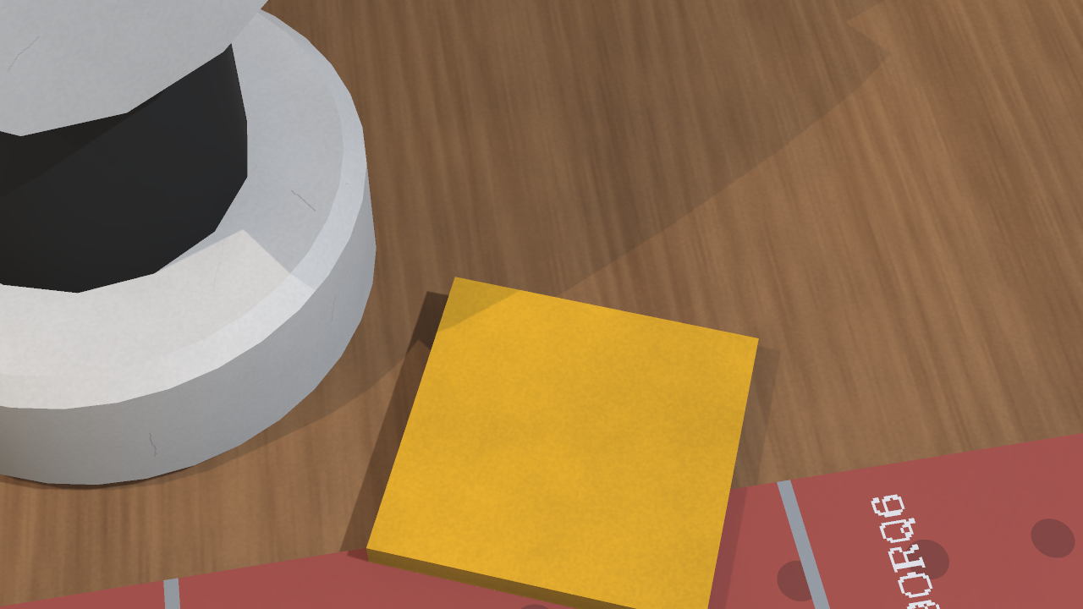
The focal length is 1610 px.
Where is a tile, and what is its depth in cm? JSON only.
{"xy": [568, 452], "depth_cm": 29.6}
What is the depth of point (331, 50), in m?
0.364
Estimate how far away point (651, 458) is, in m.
0.296
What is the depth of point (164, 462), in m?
0.294
